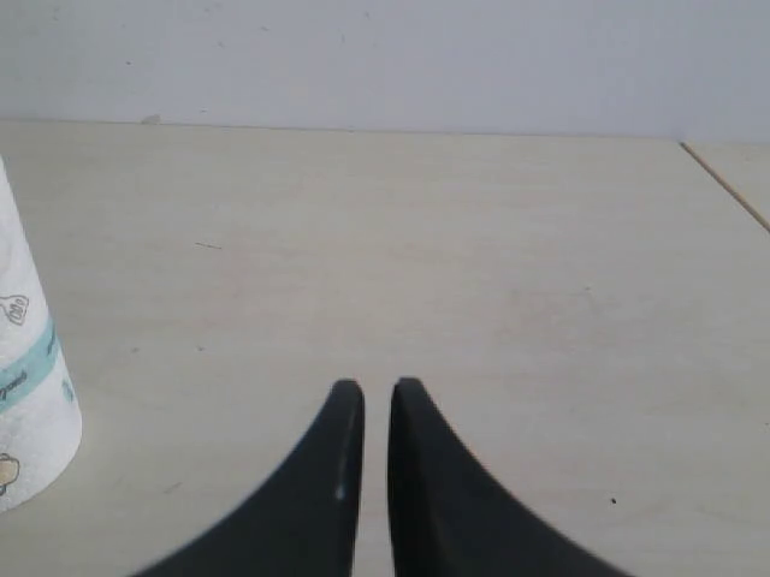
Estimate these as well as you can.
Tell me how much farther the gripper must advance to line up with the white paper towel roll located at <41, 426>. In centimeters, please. 13.5
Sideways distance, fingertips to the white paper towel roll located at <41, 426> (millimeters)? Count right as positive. -157
